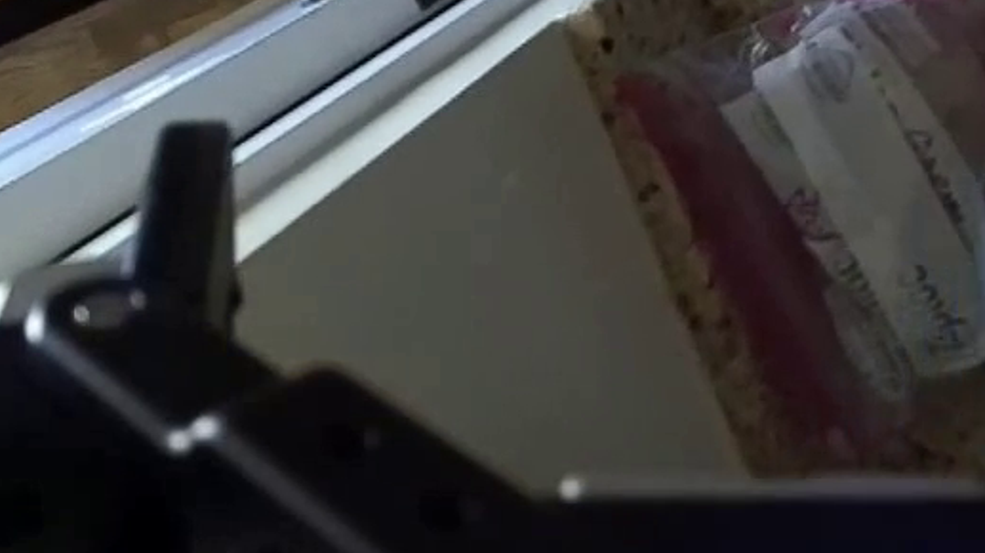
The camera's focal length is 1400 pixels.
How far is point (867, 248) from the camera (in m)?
0.60
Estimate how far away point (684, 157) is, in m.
0.62
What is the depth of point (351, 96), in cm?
57.7
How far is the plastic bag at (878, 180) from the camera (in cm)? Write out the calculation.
Real size ≈ 17.2 cm
Edge pixels: (791, 10), (972, 364)
Size in pixels = √((972 - 791)² + (364 - 10)²) = 398 px
Distance = focal length × real size / size in pixels = 1400 × 17.2 / 398 = 60.5 cm
